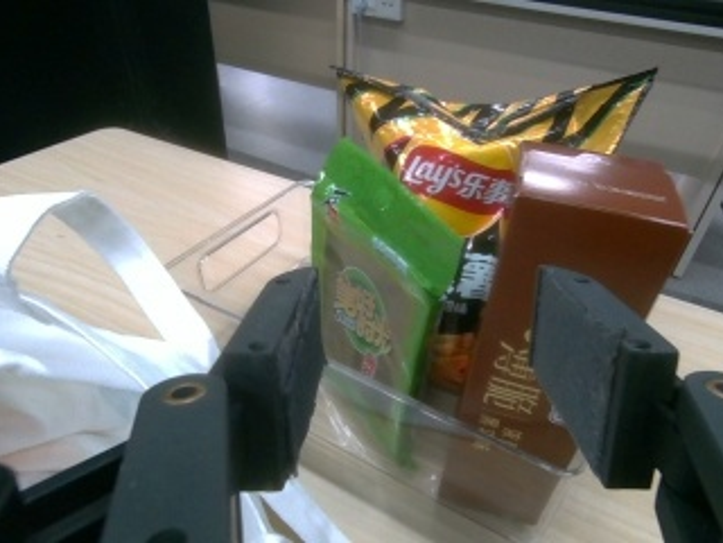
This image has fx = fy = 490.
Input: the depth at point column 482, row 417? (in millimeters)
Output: Close to 215 mm.
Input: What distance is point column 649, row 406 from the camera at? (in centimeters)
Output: Roughly 7.0 cm from the viewpoint.
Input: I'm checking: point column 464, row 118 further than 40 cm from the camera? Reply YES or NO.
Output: NO.
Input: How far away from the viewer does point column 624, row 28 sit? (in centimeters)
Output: 120.9 cm.
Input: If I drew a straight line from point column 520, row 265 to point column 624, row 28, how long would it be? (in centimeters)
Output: Somewhere around 135.7 cm.
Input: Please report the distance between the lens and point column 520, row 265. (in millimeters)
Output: About 166 mm from the camera.
